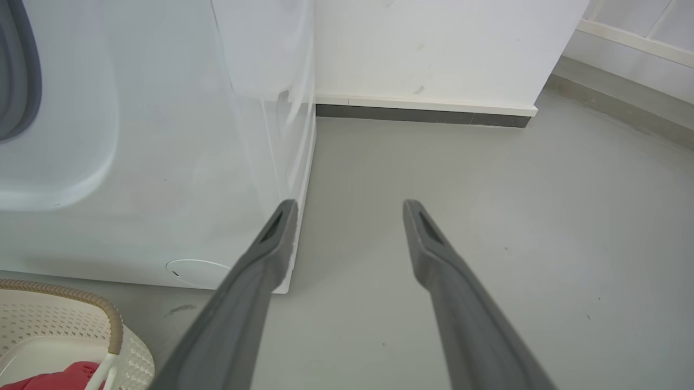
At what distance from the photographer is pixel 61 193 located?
0.916ft

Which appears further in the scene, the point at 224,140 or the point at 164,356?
the point at 164,356

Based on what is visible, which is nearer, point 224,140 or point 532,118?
point 224,140

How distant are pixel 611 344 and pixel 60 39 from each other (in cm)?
78.3

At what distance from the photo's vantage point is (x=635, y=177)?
730mm

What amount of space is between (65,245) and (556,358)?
74.5 cm

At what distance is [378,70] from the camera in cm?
74.5

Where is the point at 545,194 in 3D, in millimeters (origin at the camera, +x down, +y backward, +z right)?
(7, -662, 504)

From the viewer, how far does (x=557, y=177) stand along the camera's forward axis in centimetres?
71.0

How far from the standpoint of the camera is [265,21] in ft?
0.800

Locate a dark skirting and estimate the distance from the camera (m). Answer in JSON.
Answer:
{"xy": [423, 115], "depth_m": 0.834}

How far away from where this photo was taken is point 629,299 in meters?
0.479

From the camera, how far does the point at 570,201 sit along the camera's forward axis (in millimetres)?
651

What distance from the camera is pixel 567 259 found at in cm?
53.9

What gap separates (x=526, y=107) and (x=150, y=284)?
1.024 meters

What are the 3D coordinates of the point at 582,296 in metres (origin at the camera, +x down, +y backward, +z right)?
(0.197, -0.483, 0.445)

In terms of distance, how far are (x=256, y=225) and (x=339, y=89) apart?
61.1 cm

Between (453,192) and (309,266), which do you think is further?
(453,192)
